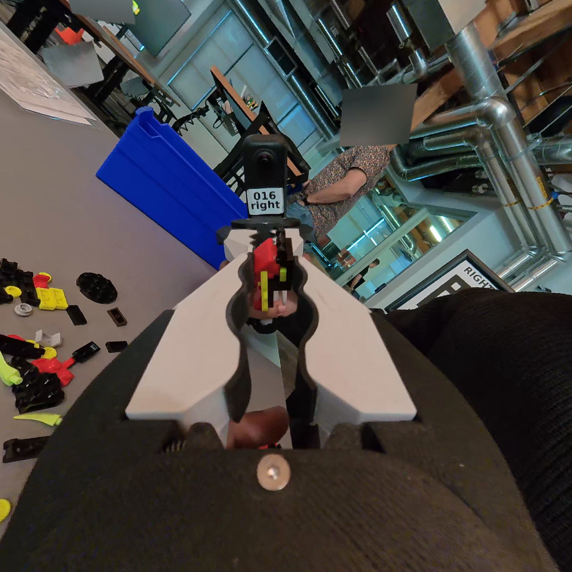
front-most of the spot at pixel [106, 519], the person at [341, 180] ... the spot at pixel [106, 519]
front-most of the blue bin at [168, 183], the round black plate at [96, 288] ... the round black plate
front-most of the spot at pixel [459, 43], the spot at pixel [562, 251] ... the spot at pixel [459, 43]
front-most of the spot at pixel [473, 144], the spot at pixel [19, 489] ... the spot at pixel [19, 489]
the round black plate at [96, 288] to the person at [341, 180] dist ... 1.57 meters
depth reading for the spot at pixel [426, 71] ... 2.49 meters
